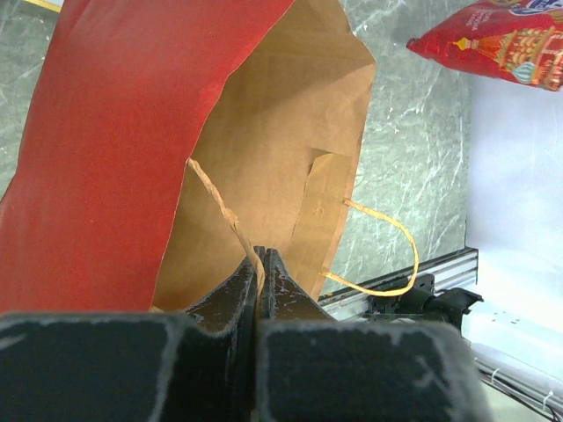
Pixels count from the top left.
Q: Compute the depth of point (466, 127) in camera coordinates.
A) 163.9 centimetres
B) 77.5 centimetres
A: B
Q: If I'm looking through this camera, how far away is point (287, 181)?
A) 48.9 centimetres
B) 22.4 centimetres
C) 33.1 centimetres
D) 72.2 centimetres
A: C
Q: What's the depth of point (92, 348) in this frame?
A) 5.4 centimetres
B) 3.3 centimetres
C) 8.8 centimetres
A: B
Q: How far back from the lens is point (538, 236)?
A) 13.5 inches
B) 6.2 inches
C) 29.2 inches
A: C
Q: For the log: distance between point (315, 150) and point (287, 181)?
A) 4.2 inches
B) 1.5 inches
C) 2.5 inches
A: B
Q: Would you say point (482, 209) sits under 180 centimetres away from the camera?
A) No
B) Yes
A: B
